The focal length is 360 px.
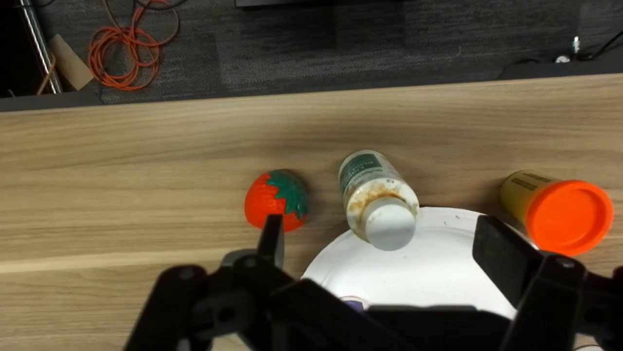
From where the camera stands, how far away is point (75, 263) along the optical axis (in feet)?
0.971

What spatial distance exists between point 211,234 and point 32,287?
6.39 inches

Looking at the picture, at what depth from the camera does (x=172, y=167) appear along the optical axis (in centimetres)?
27.3

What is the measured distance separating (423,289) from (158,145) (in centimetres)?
24.3

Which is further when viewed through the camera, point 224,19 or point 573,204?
point 224,19

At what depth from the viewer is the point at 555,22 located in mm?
1263

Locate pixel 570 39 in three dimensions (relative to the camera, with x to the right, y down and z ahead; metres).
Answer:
(0.919, -0.494, 1.279)

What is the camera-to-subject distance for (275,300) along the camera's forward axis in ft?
0.301

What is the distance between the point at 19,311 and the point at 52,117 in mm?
177

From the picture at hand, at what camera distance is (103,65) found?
4.298 feet

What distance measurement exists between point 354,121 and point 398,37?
44.98 inches

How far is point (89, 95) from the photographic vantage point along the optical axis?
4.401 ft

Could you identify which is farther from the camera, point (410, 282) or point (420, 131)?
point (410, 282)

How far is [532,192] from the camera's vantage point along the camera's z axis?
0.782 feet

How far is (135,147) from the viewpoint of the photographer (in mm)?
269

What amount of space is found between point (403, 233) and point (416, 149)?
105 millimetres

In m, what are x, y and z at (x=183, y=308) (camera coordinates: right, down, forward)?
(-0.034, 0.034, 0.092)

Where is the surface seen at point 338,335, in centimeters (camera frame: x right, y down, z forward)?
(0.6, 3.4, 7.8)

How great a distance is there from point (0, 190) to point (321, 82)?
1.138 metres

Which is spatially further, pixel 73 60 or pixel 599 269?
pixel 73 60

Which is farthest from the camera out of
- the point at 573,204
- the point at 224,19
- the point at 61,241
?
the point at 224,19

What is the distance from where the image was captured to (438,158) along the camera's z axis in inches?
10.68

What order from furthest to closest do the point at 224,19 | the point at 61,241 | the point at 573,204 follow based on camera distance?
1. the point at 224,19
2. the point at 61,241
3. the point at 573,204
